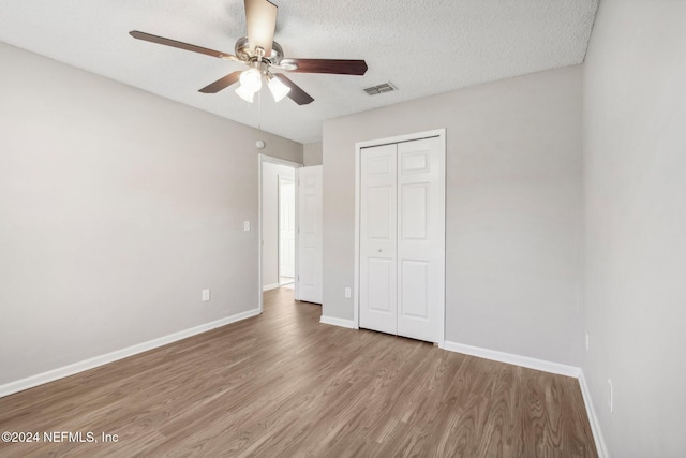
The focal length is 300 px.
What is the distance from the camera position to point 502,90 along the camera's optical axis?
2758 mm

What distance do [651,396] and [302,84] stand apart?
2990mm

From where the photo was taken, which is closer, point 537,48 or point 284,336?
point 537,48

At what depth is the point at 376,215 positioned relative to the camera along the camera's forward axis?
3504 millimetres

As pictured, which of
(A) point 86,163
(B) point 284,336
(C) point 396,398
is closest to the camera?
(C) point 396,398

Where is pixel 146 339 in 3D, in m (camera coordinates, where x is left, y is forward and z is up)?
(1.99, 3.04, -1.12)

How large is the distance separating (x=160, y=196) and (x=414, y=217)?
2.70 meters

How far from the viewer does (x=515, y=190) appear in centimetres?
269

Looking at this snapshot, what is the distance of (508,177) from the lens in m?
2.72

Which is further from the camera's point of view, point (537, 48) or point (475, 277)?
point (475, 277)

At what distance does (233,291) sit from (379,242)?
200 cm

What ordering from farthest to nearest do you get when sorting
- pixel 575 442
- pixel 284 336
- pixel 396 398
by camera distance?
pixel 284 336
pixel 396 398
pixel 575 442

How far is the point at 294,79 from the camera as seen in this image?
9.06 ft

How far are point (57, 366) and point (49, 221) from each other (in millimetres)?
1191

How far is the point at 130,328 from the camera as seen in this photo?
2.92 metres

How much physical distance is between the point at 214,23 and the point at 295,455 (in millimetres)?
2675

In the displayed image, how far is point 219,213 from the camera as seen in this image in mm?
3736

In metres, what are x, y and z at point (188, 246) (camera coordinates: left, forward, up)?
(1.76, 3.42, -0.19)

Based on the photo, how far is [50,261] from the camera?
2436mm

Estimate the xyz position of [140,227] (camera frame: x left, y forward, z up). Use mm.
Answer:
(2022, 3008, 11)

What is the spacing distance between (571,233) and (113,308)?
4086 millimetres

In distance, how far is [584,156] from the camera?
7.64ft
